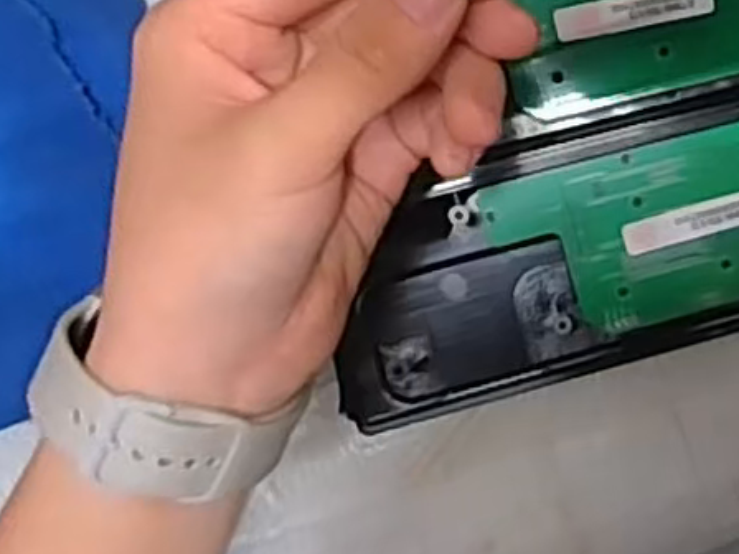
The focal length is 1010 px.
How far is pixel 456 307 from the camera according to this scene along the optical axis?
1.068 ft

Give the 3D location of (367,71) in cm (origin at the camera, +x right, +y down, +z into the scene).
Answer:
(0.1, -4.4, 22.5)

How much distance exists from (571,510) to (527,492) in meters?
0.02

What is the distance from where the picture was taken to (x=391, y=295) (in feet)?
1.07

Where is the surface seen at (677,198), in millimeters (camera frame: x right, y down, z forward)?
(95, -24, 302)

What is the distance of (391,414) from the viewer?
0.33 m

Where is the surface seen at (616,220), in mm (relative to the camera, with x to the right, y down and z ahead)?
(76, -18, 306)

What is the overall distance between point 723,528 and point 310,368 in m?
0.15

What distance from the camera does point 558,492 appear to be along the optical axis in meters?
0.33

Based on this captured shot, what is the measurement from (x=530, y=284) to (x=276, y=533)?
0.11m

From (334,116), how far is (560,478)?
0.16 meters

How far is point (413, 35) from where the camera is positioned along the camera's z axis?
0.22 metres

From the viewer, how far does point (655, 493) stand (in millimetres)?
322

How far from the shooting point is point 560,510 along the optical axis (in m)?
0.33

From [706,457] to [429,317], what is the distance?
0.10m

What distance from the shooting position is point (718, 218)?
300 mm

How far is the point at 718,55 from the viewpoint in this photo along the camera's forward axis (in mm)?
299
